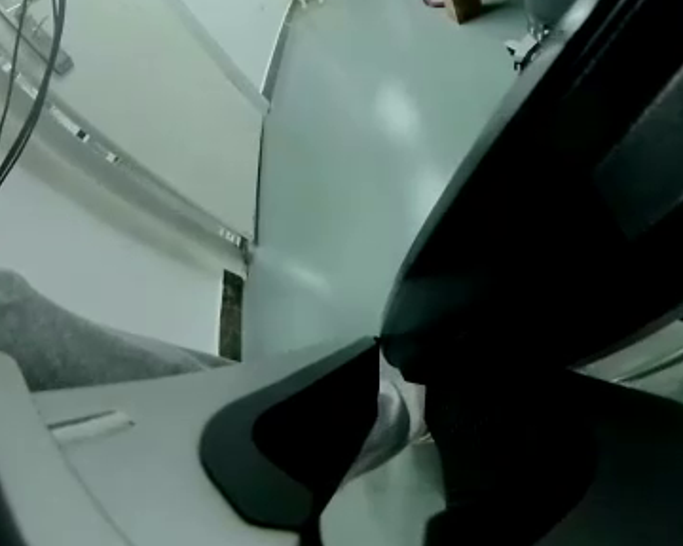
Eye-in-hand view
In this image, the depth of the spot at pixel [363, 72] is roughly 124.7 cm.
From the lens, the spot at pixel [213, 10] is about 122.4 cm away.
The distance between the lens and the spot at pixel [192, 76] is 102.0 cm.
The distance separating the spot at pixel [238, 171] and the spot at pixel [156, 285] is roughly 62.2 cm.
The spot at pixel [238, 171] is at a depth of 118.0 cm.
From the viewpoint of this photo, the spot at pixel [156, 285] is 77.1 cm away.
